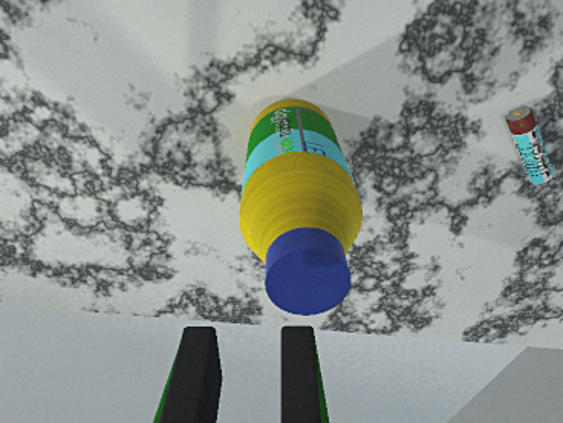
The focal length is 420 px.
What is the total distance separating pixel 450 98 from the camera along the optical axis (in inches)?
9.69

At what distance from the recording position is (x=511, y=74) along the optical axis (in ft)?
0.785

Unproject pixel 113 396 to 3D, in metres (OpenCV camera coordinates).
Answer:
(-0.152, 0.168, 0.383)

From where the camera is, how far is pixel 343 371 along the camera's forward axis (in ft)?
1.222

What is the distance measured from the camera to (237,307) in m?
0.329

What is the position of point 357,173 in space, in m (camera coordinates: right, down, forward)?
(0.050, -0.025, 0.271)

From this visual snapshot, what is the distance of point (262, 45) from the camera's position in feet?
0.749

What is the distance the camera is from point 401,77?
9.40 inches

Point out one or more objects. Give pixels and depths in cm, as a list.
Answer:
- battery (530, 144): 24.7 cm
- bottle (299, 207): 15.5 cm

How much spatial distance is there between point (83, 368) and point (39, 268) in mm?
110

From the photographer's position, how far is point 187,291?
1.050 feet

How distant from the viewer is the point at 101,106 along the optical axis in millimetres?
244

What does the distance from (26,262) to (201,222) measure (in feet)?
0.435
